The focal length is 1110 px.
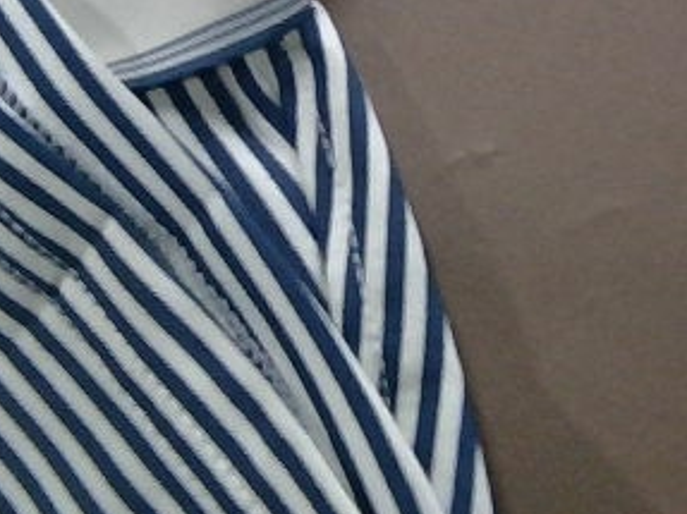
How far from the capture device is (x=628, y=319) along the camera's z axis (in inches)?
6.43

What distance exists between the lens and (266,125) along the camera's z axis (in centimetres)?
17.9

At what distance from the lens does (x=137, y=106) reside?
174 mm

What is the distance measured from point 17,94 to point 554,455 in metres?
0.101

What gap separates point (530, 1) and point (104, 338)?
0.276 ft

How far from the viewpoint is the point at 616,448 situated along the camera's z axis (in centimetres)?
16.3

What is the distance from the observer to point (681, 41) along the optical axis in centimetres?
16.4

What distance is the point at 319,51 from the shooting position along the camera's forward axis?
17.6cm

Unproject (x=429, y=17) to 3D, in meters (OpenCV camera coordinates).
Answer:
(0.013, -0.038, 0.173)

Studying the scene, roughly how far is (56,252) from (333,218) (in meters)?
0.045

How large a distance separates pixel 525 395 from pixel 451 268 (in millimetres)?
21

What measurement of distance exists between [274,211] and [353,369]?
28mm

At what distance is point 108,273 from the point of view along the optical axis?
0.174m

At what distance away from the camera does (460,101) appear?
171 mm

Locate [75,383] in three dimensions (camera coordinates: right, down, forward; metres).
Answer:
(-0.042, 0.020, 0.173)

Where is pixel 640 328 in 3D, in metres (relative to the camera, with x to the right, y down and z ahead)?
(0.042, 0.010, 0.163)

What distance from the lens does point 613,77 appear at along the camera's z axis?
0.545 feet

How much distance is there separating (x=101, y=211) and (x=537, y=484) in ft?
0.258
